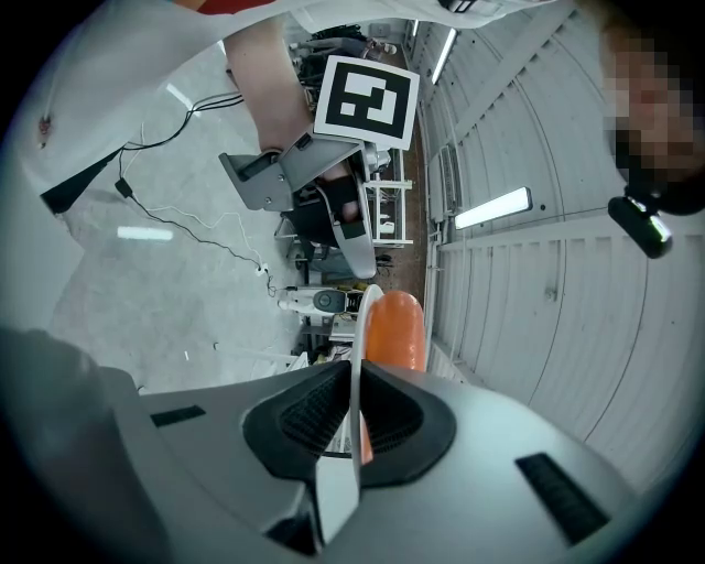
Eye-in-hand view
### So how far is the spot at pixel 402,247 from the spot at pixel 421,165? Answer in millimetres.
~1976 mm

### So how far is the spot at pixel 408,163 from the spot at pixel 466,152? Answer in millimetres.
~1343 mm

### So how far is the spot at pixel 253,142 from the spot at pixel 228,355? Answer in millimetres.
~2260 mm

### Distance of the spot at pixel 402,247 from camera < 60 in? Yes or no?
no

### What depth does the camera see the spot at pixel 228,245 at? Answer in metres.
~1.312 m

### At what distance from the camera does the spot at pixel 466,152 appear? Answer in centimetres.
~209.9 cm

